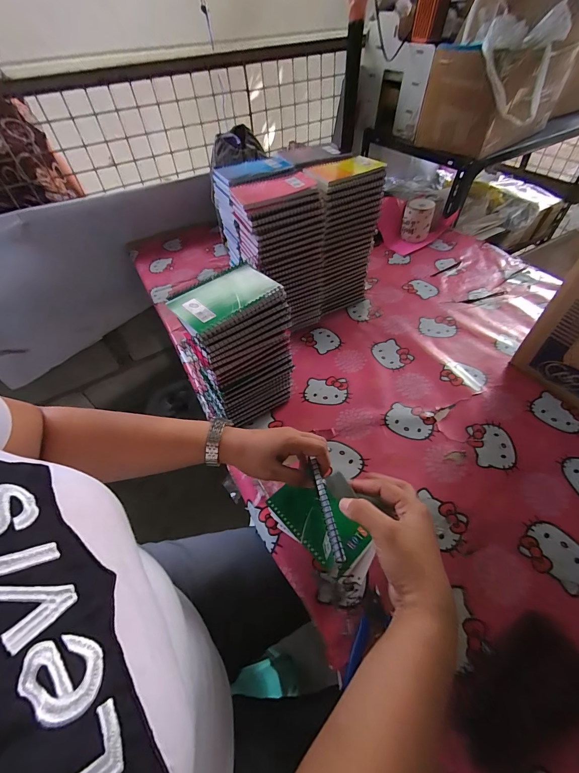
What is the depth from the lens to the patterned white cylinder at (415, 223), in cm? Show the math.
Edge pixels: (422, 197), (412, 243)
Real size parallel to the image plane ≈ 14.0 cm
Size in the image = sqrt((422 - 412)^2 + (243 - 197)^2) = 47 px
Focal length ≈ 320 px
Depth = focal length * real size / size in the image = 320 * 14.0 / 47 = 95.3 cm
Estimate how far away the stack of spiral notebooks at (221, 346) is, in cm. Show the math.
Edge pixels: (215, 275), (262, 416)
Real size parallel to the image plane ≈ 23.3 cm
Size in the image = sqrt((262 - 215)^2 + (416 - 275)^2) = 149 px
Depth = focal length * real size / size in the image = 320 * 23.3 / 149 = 50.0 cm
